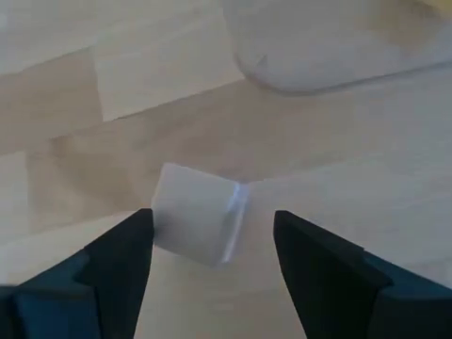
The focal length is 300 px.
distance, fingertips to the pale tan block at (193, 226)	1.0 cm.
